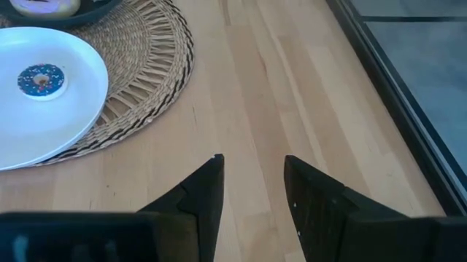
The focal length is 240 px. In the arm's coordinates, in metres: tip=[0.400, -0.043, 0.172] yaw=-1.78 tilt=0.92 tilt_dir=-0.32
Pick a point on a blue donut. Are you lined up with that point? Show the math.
Blue donut: at (41, 87)
Where the gripper would land, going straight down: (217, 231)
Offset right in the image ≈ -0.220 m
Offset up in the image ≈ 0.145 m
Image right, in the arm's axes = (cos(yaw), sin(yaw)) = (cos(-1.78), sin(-1.78)) = (-0.208, -0.978)
Image up, in the arm's axes = (-sin(yaw), cos(yaw)) = (0.978, -0.208)
Move = offset right × image right + offset up × image up = -0.220 × (-0.208, -0.978) + 0.145 × (0.978, -0.208) = (0.188, 0.185) m
Goal = tip + move = (0.400, -0.043) + (0.188, 0.185) = (0.588, 0.142) m
Distance to move = √(0.188² + 0.185²) = 0.264 m
Lined up (within 0.02 m)? 0.264 ≥ 0.02, so no
